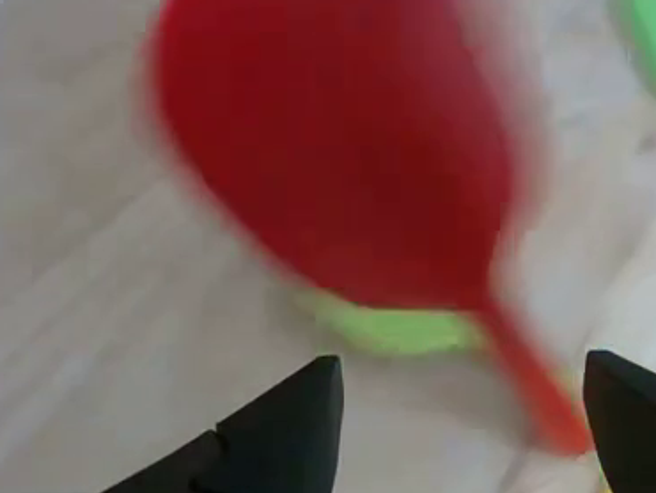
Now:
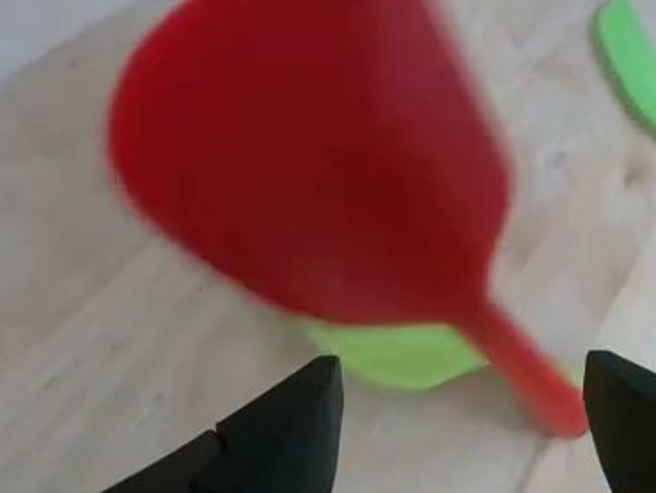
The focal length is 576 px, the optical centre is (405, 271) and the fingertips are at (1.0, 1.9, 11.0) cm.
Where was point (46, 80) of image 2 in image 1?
out of view
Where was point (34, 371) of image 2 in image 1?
[27, 314]
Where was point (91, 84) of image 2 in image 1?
[103, 5]
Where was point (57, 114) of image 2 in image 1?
[66, 34]
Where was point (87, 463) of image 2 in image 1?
[79, 415]
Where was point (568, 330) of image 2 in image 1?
[571, 299]
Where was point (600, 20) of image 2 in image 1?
out of view
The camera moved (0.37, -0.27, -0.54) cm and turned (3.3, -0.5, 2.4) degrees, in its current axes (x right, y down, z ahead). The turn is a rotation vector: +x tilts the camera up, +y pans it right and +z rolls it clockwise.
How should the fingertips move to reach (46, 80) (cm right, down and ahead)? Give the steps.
In image 1: out of view, so can't triangulate
Depth by eye ≈ 13.0 cm
Right of the camera = (x - centre x) · depth / focal length = (46 - 405) · 13.0 / 576 = -8.1 cm
Down from the camera = (y - centre y) · depth / focal length = (80 - 271) · 13.0 / 576 = -4.3 cm
Offset = (right, down, depth) - fingertips = (-8.1, -4.3, 13.0) - (1.0, 1.9, 11.0) = (-9.1, -6.2, 2.0) cm
Is that point where the fingertips would close? no
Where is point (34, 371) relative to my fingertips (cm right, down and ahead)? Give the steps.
In image 1: (27, 314)
Lens distortion: small
Without the rotation = (27, 314) rotated by (-3.3, 0.5, -2.4) degrees = (34, 363)
Disparity in y = 363 - 371 = -8 px, too small to triangulate
Depth by eye ≈ 12.0 cm
Right of the camera = (x - centre x) · depth / focal length = (34 - 405) · 12.0 / 576 = -7.7 cm
Down from the camera = (y - centre y) · depth / focal length = (371 - 271) · 12.0 / 576 = 2.1 cm
Offset = (right, down, depth) - fingertips = (-7.7, 2.1, 12.0) - (1.0, 1.9, 11.0) = (-8.7, 0.2, 1.0) cm
Is that point where the fingertips would close? no
